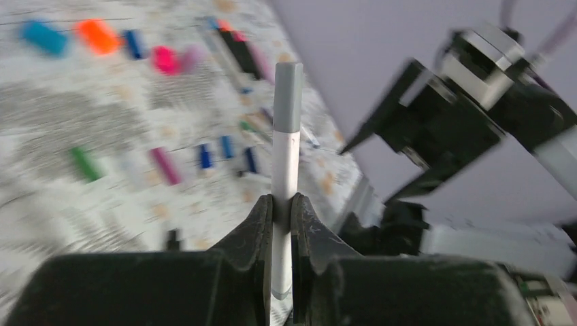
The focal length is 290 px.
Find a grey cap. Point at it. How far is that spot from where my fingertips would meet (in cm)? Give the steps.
Where the fingertips would meet: pixel (285, 203), depth ≈ 14.9 cm
Grey cap: pixel (289, 69), depth ≈ 11.2 cm
Ahead = object depth - fingertip depth = 11.2 - 14.9 = -3.7 cm
Right of the fingertips ≈ 0.2 cm
Down from the fingertips ≈ -5.6 cm
Distance = √(ahead² + right² + down²) = √((-3.7)² + 0.2² + (-5.6)²) = 6.7 cm
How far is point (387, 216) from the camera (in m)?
0.497
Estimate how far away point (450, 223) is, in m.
0.457
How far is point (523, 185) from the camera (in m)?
0.691
